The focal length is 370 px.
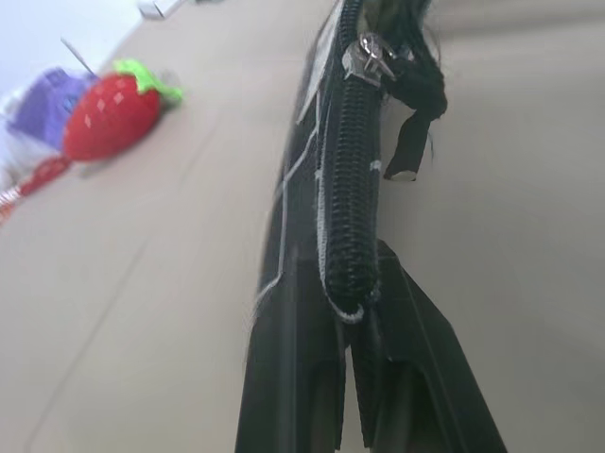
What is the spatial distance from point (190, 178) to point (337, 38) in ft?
0.658

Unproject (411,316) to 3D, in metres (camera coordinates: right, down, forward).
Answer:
(0.019, 0.016, 0.063)

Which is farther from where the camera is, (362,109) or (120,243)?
(120,243)

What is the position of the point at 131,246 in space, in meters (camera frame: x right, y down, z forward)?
(-0.118, 0.015, 0.259)

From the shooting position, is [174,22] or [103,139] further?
[174,22]

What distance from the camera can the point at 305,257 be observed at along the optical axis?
0.245ft

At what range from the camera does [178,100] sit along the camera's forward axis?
1.169 ft

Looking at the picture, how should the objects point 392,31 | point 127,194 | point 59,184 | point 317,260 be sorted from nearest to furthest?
point 317,260
point 392,31
point 127,194
point 59,184

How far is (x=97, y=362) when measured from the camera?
0.210 meters

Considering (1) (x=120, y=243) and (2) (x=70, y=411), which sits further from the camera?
(1) (x=120, y=243)

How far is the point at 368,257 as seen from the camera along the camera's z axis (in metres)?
0.066

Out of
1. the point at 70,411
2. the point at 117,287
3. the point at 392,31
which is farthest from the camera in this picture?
the point at 117,287

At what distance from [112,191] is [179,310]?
0.173 m

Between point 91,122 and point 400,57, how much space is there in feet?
1.042

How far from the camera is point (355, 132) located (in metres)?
0.073

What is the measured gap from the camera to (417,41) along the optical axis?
95mm

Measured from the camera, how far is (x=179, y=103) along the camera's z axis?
359 mm

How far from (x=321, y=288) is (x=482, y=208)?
0.108 m

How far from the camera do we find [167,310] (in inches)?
8.12

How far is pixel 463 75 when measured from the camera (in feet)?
0.641

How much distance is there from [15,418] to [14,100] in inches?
13.81

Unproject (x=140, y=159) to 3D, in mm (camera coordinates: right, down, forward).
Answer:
(-142, -58, 329)

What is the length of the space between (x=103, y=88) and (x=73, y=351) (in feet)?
0.739
